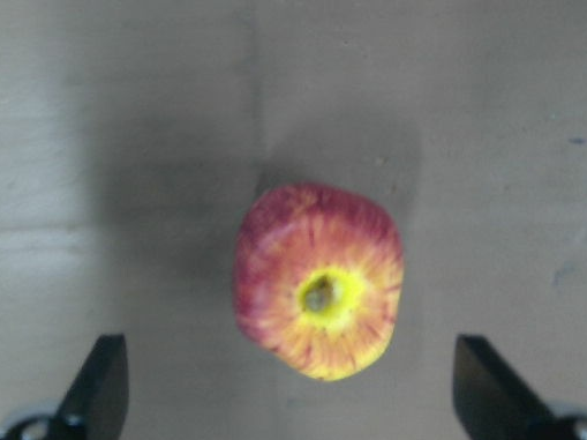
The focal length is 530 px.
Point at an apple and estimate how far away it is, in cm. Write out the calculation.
Position in the image: (320, 253)
Endpoints: (301, 372), (331, 187)
Apparent span = √((331 - 301)² + (372 - 187)²) = 187 px
Real span ≈ 6.3 cm
Depth = focal length · real span / apparent span = 530 · 6.3 / 187 = 17.9 cm
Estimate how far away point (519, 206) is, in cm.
23.1
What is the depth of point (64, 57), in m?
0.22
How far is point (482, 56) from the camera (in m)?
0.22
